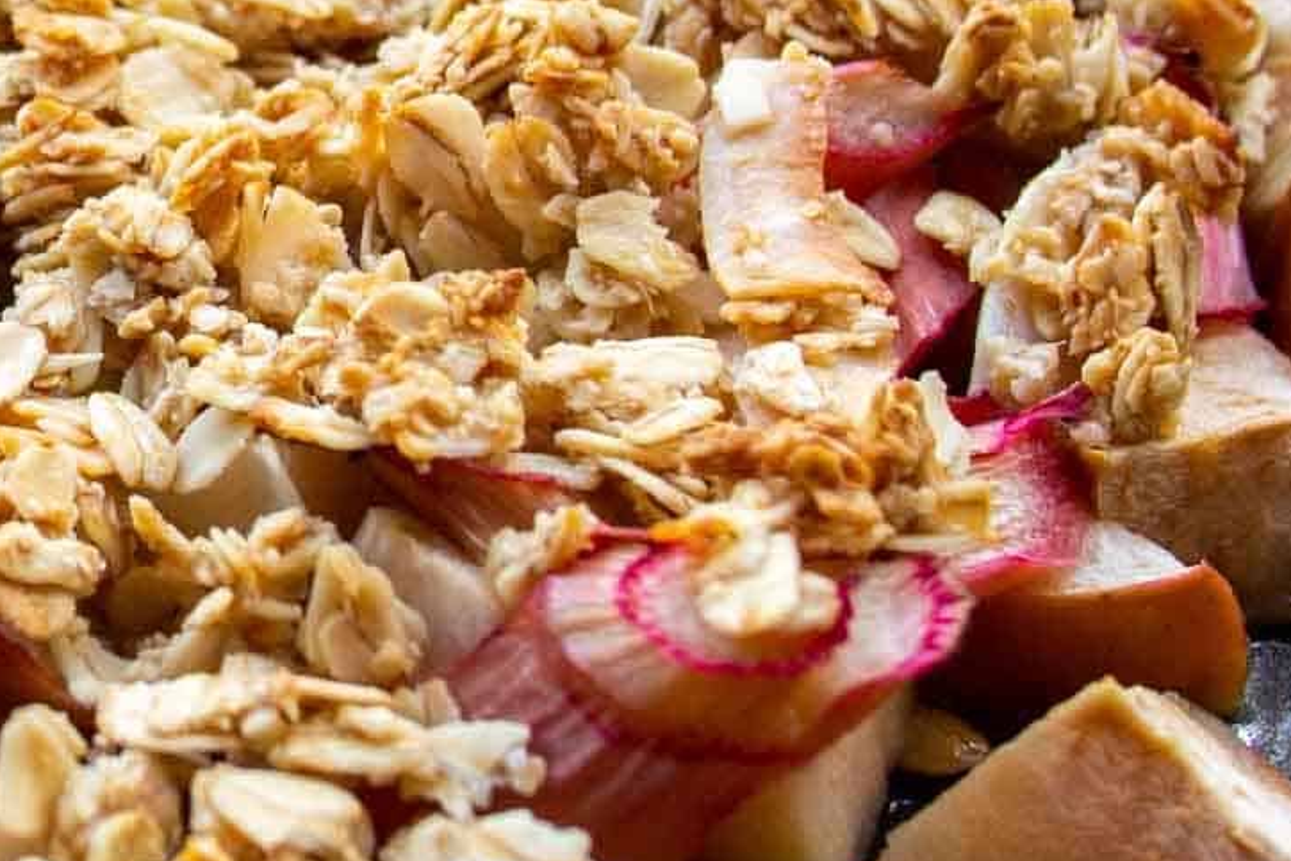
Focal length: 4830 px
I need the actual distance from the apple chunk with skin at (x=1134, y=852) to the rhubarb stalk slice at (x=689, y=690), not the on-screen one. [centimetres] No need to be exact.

4

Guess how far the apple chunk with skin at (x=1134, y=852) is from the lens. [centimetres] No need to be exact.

35

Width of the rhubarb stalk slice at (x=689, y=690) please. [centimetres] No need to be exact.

2

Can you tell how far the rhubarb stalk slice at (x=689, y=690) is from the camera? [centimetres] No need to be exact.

34

